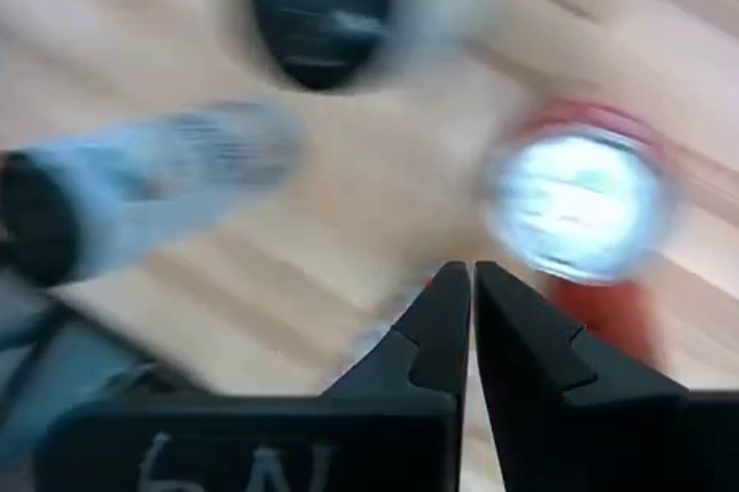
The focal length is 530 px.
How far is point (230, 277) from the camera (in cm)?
37.5
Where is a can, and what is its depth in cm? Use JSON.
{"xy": [105, 193], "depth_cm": 18.6}
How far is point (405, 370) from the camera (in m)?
0.06
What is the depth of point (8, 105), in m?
0.38
